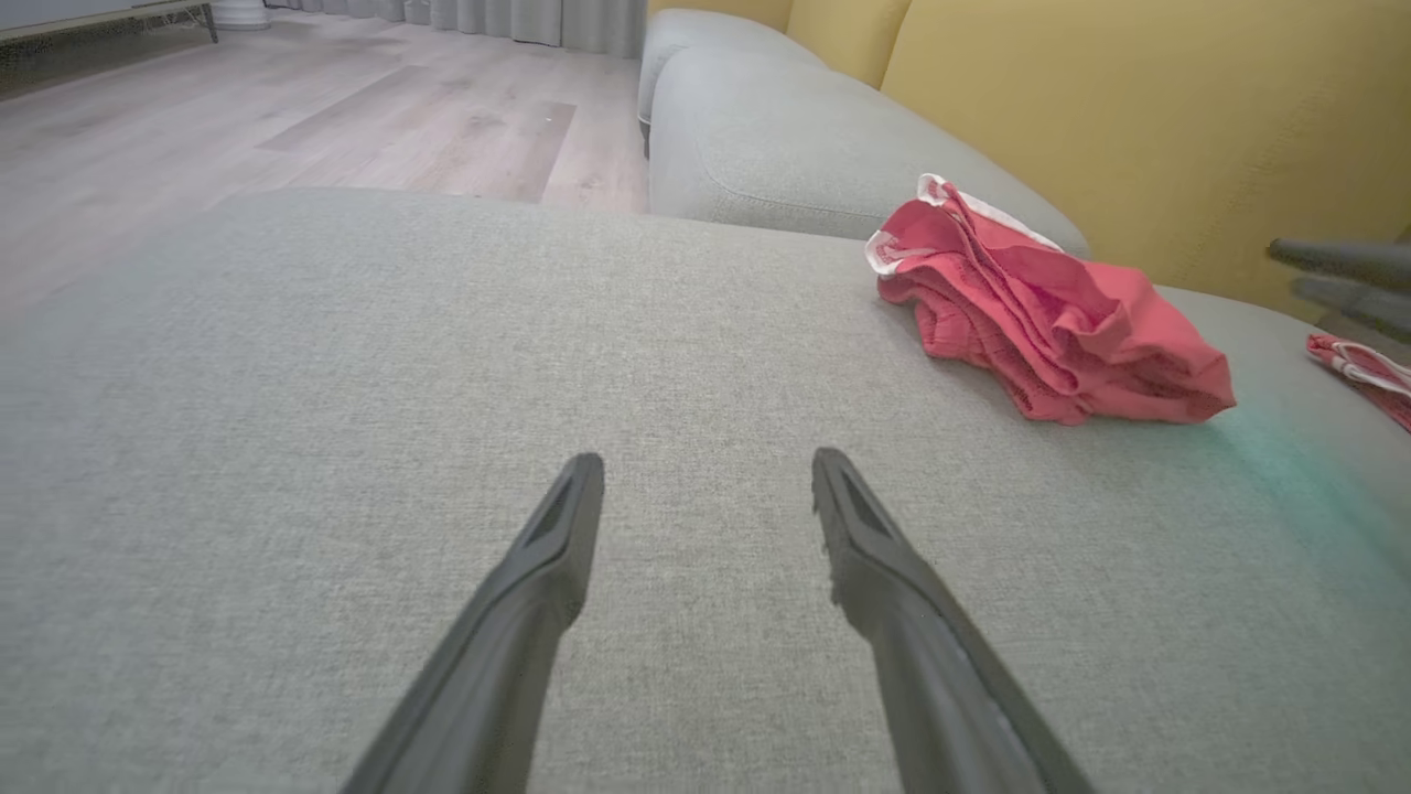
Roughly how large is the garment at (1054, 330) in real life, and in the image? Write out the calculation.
Physical size ~ 20.5 cm
Edges: (868, 243), (1223, 409)
Size in pixels = sqrt((1223 - 868)**2 + (409 - 243)**2) = 392 px
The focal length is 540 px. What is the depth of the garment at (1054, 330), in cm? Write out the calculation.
Depth = focal length * physical size / size in pixels = 540 * 20.5 / 392 = 28.2 cm
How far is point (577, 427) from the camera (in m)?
0.21
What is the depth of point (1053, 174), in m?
0.85
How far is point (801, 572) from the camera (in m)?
0.18
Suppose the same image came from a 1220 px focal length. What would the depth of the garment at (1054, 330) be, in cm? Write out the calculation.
Depth = focal length * physical size / size in pixels = 1220 * 20.5 / 392 = 63.8 cm
